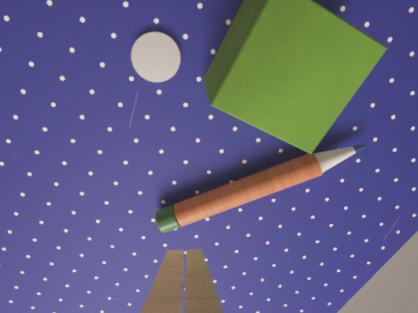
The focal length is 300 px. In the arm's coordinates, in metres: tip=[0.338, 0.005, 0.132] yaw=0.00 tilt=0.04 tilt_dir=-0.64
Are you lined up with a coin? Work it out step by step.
Coin: at (156, 57)
Going straight down, the gripper lands at: (184, 149)
Gap right in the image: about -0.013 m
Gap up in the image: about 0.050 m
Image right, in the arm's axes = (cos(yaw), sin(yaw)) = (cos(0.00), sin(0.00)) = (1.000, 0.000)
Image up, in the arm's axes = (-sin(yaw), cos(yaw)) = (0.000, 1.000)
Move = gap right * image right + gap up * image up = -0.013 * (1.000, 0.000) + 0.050 * (0.000, 1.000) = (-0.013, 0.050) m
Target = tip + move = (0.338, 0.005) + (-0.013, 0.050) = (0.325, 0.055) m
Length of the move = sqrt((-0.013)^2 + 0.050^2) = 0.052 m
Lined up (within 0.02 m)? 0.052 >= 0.02, so no
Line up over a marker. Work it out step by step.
Marker: at (250, 188)
Going straight down, the gripper lands at: (184, 149)
Gap right in the image: about 0.035 m
Gap up in the image: about -0.019 m
Image right, in the arm's axes = (cos(yaw), sin(yaw)) = (cos(0.00), sin(0.00)) = (1.000, 0.000)
Image up, in the arm's axes = (-sin(yaw), cos(yaw)) = (0.000, 1.000)
Move = gap right * image right + gap up * image up = 0.035 * (1.000, 0.000) + (-0.019) * (0.000, 1.000) = (0.035, -0.019) m
Target = tip + move = (0.338, 0.005) + (0.035, -0.019) = (0.373, -0.014) m
Length of the move = sqrt(0.035^2 + (-0.019)^2) = 0.040 m
Lined up already (within 0.02 m)? 0.040 >= 0.02, so no
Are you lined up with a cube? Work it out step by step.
Cube: at (289, 64)
Going straight down, the gripper lands at: (184, 149)
Gap right in the image: about 0.037 m
Gap up in the image: about 0.053 m
Image right, in the arm's axes = (cos(yaw), sin(yaw)) = (cos(0.00), sin(0.00)) = (1.000, 0.000)
Image up, in the arm's axes = (-sin(yaw), cos(yaw)) = (0.000, 1.000)
Move = gap right * image right + gap up * image up = 0.037 * (1.000, 0.000) + 0.053 * (0.000, 1.000) = (0.037, 0.053) m
Target = tip + move = (0.338, 0.005) + (0.037, 0.053) = (0.375, 0.058) m
Length of the move = sqrt(0.037^2 + 0.053^2) = 0.065 m
Lined up (within 0.02 m)? 0.065 >= 0.02, so no
